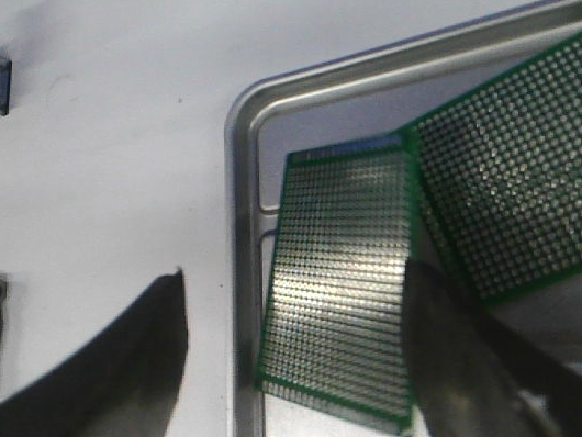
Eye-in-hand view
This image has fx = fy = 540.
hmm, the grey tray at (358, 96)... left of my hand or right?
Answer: Right
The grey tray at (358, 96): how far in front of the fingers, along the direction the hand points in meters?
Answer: Around 0.087 meters
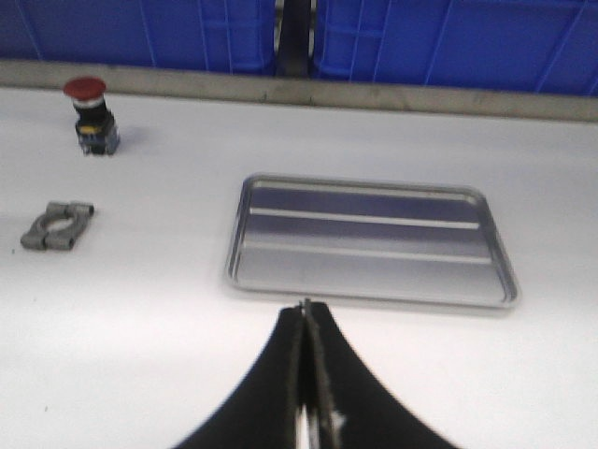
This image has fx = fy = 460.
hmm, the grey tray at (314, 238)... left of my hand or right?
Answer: Right
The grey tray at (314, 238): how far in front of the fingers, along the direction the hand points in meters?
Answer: Around 0.277 meters
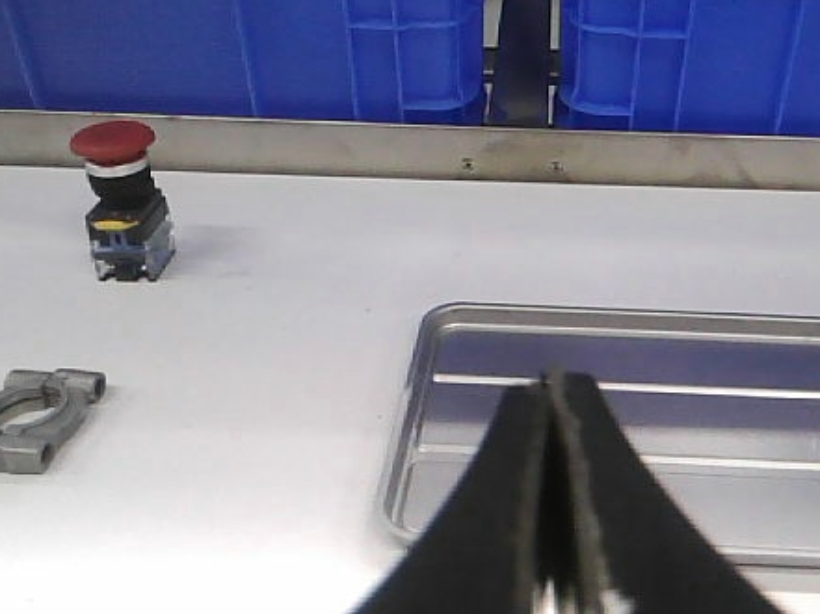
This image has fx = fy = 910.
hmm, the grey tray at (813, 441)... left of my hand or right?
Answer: Right
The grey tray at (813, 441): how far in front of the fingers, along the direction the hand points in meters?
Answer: Around 0.221 meters
